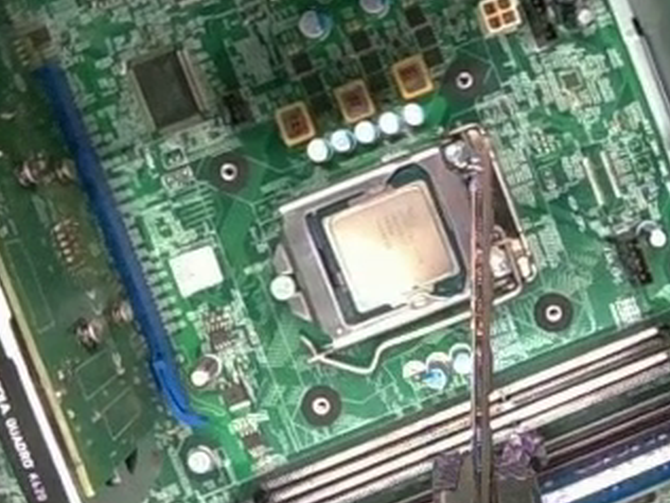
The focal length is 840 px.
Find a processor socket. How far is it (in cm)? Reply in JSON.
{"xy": [376, 245], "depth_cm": 24.7}
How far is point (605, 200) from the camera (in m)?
0.256
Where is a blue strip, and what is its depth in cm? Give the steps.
Location: (49, 75)
Edge pixels: (44, 63), (189, 426)
Size in the image = sqrt((189 - 44)^2 + (426 - 63)^2) = 391 px
Actual size ≈ 11.1 cm
Depth = focal length * actual size / size in the image = 840 * 11.1 / 391 = 23.8 cm
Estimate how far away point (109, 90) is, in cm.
24.9
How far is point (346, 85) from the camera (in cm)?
24.4
